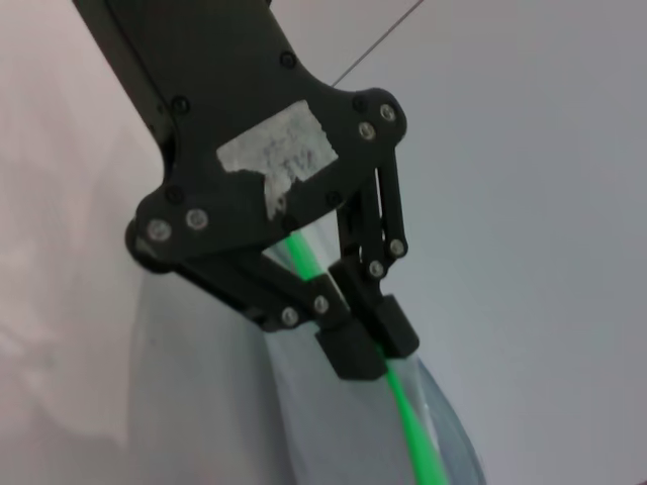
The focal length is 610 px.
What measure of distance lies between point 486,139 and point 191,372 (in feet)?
0.950

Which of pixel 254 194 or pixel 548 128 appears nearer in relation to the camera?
pixel 254 194

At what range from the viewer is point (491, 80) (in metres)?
0.485

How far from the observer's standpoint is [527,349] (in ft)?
1.421

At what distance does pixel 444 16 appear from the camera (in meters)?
0.526

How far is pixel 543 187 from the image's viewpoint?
0.443 m

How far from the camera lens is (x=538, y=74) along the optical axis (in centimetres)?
46.0

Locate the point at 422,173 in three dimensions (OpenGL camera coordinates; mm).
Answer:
(77, 59, -512)

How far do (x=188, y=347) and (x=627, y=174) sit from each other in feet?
0.981

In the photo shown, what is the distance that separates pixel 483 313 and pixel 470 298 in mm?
16

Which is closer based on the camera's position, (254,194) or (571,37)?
(254,194)

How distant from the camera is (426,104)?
52.3 centimetres

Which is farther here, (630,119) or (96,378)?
(630,119)

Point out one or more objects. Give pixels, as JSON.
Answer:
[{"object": "zipper", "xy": [410, 424]}, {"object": "bag", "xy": [339, 424]}]

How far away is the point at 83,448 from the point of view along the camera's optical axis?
0.858ft

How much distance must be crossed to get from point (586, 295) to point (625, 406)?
2.87 inches

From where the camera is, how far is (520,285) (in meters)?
0.442

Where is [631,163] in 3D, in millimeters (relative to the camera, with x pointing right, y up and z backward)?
(197, 53, -405)
